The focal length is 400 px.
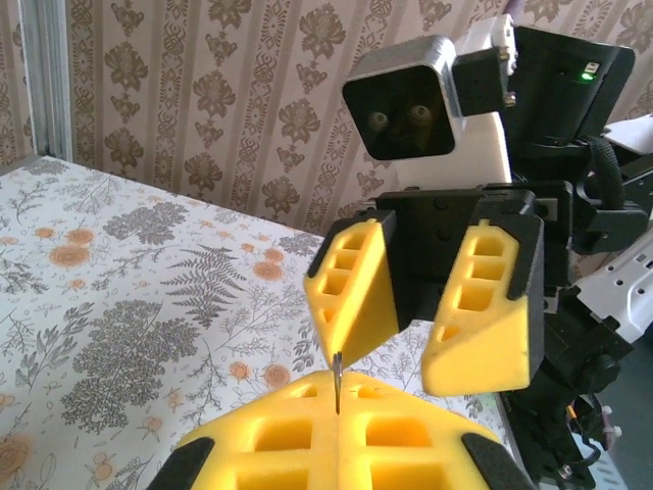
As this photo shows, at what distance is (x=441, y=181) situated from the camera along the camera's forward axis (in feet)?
0.617

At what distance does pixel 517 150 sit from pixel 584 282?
259 mm

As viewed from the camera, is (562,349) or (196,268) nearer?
(562,349)

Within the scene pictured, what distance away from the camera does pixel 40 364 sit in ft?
1.134

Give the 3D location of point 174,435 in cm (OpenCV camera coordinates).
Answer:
(-13.0, 15.9, 33.0)

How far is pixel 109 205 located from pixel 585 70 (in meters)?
0.584

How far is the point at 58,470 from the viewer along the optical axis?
0.936 ft

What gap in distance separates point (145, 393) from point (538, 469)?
38.8cm

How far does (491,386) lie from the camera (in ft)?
0.407

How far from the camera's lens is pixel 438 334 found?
0.401ft

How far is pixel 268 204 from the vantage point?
0.721 meters

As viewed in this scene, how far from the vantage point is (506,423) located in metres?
0.445

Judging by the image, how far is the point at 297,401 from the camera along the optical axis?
76 millimetres

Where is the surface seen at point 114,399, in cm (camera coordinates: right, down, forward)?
(-18.6, 13.3, 34.0)

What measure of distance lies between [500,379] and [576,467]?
39.6 centimetres

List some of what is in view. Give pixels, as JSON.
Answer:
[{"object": "keyring", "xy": [338, 381]}]

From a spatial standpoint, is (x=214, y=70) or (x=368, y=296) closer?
(x=368, y=296)

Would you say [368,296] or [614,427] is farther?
[614,427]
